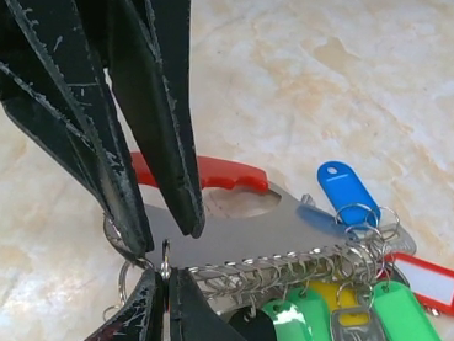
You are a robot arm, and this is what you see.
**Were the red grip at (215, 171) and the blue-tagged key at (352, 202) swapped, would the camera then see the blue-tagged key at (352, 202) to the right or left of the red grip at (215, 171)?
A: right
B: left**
B: left

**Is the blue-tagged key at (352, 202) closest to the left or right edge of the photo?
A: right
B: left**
A: right

